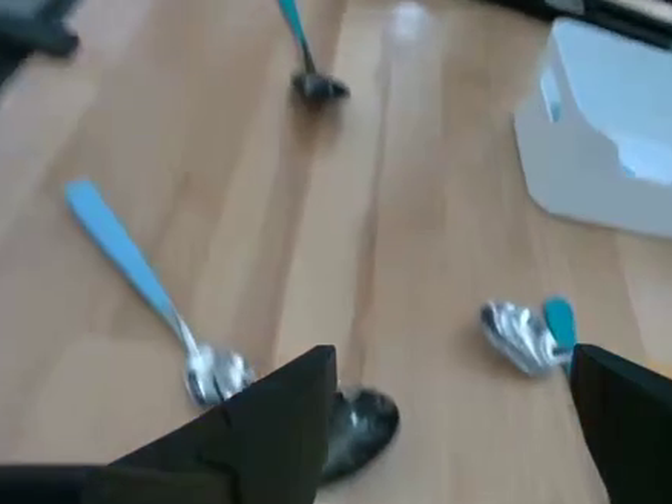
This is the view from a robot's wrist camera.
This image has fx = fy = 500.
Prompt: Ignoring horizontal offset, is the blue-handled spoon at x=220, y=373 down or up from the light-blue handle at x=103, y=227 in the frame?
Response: down

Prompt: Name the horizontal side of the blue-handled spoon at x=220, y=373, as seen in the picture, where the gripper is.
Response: right

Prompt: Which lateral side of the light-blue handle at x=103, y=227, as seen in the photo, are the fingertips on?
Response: right

